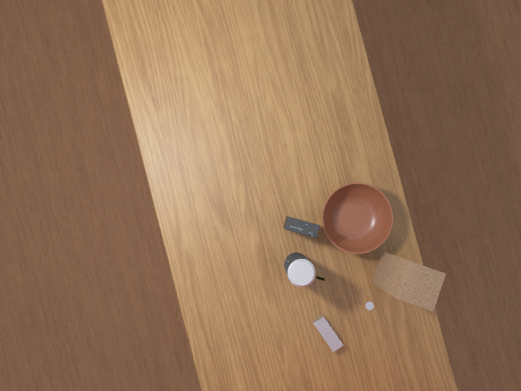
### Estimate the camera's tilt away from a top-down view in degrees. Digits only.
2

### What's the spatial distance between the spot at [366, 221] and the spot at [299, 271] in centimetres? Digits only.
22.1

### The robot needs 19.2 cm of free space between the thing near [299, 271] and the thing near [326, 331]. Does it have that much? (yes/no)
No.

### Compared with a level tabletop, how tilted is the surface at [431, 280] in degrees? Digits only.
0

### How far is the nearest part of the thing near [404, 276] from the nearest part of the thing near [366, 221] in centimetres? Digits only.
2.3

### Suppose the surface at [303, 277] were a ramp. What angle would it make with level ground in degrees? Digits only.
0

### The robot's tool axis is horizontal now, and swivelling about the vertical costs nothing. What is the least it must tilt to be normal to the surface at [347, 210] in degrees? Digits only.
90

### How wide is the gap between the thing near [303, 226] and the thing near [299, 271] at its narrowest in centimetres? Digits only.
4.2

